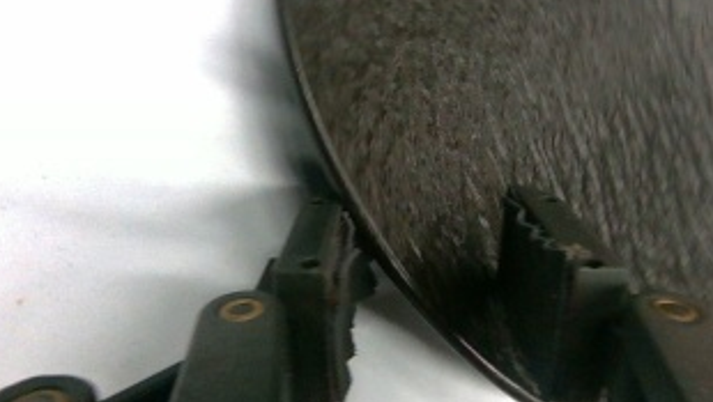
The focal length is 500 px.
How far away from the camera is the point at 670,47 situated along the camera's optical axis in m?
0.164

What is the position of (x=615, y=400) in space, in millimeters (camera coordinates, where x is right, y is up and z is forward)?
(37, -29, 69)

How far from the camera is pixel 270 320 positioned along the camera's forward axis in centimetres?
6.5

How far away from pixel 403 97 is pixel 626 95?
8.3 centimetres

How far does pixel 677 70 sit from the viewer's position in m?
0.161

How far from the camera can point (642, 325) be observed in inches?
2.47

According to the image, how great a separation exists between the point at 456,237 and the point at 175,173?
58 millimetres

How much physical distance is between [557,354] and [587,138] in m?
0.075

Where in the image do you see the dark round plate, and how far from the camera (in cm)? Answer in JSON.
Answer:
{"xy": [585, 120], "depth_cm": 13.1}

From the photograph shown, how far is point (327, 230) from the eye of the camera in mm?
80

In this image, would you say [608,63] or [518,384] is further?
[608,63]

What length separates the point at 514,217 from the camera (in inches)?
3.56

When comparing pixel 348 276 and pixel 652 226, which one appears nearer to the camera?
pixel 348 276

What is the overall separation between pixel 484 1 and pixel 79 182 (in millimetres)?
102

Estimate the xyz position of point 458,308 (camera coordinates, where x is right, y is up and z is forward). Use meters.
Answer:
(0.019, -0.020, 0.091)

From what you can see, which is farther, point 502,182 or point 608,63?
point 608,63

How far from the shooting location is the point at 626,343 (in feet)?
0.214

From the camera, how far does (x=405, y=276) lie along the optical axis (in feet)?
0.293
